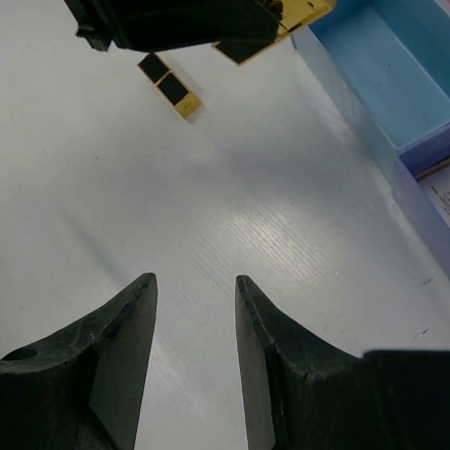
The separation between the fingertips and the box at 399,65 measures 28.2 centimetres.
